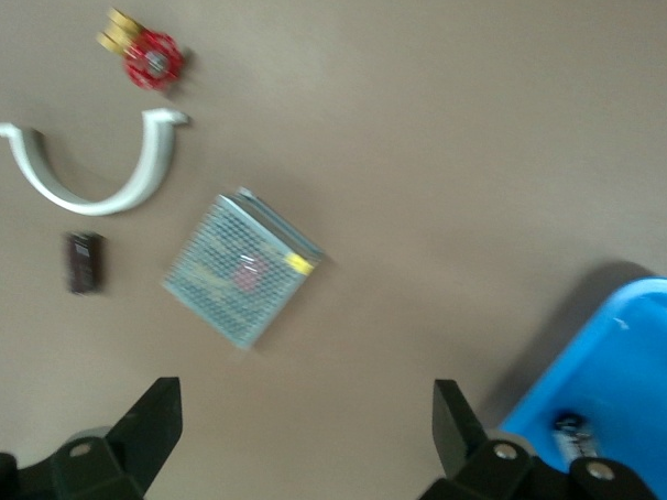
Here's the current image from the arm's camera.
Pulling the dark brown electrolytic capacitor @ 84,246 toward the side edge of the photo it's farthest from: left or right? -> right
One statement says the white curved strip @ 160,120 is right of the image centre; another says it is left. Which should be rejected, the first or the second? -> the first
Turned upside down, would this picture show the dark brown electrolytic capacitor @ 84,246 on the gripper's left? -> no
